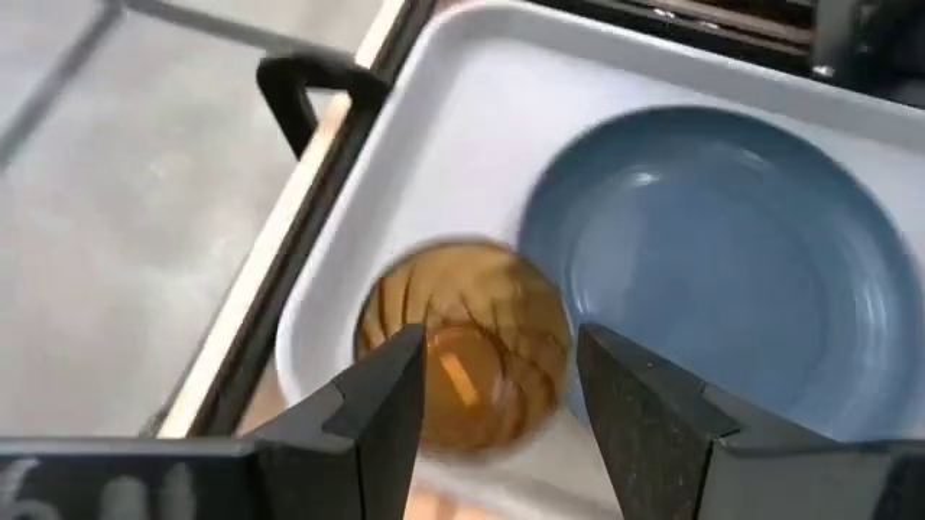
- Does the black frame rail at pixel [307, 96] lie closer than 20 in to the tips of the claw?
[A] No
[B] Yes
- B
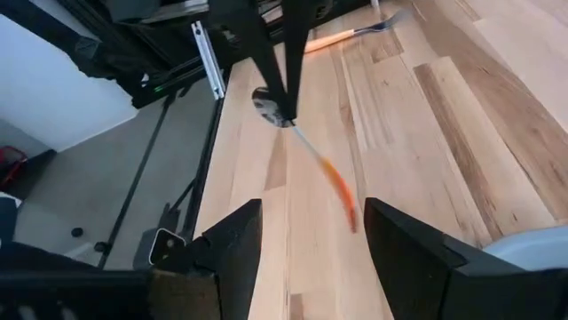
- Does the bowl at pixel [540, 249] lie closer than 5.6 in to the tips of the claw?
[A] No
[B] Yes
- A
